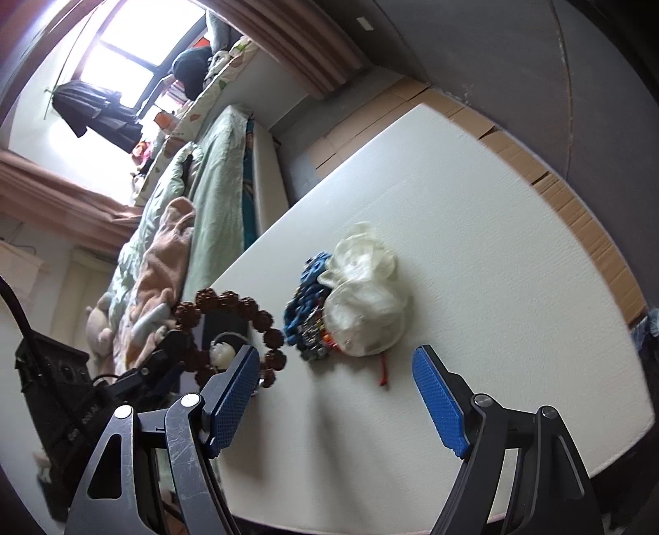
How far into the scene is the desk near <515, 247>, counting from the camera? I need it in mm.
about 132 millimeters

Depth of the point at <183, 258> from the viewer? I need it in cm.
about 50.0 centimeters

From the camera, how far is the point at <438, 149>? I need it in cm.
about 19.0 centimeters

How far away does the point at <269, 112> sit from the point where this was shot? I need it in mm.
about 1337 millimeters

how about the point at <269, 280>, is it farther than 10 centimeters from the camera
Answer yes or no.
yes

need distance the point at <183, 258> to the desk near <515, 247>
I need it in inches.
about 23.1 inches

